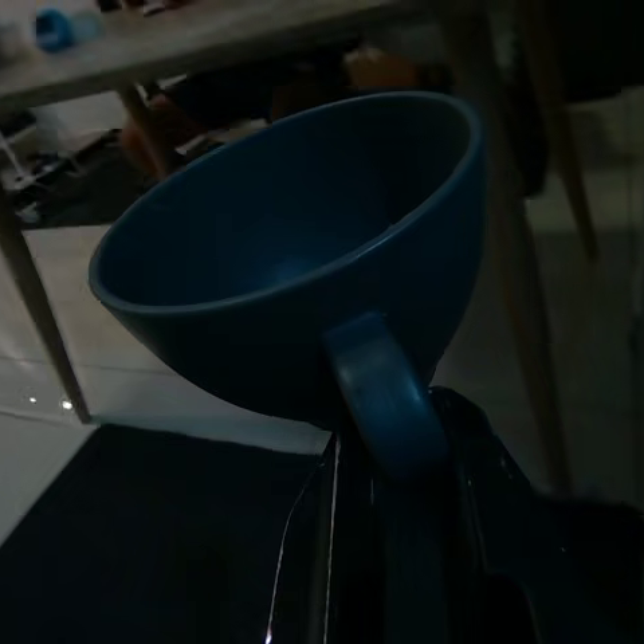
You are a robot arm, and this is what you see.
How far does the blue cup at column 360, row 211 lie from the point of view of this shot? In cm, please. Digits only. 17.4
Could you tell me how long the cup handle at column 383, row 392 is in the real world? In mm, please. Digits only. 27
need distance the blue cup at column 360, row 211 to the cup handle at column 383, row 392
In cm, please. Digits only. 10.5
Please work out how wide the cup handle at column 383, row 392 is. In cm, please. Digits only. 1.1
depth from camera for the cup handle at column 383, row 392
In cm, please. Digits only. 7.8
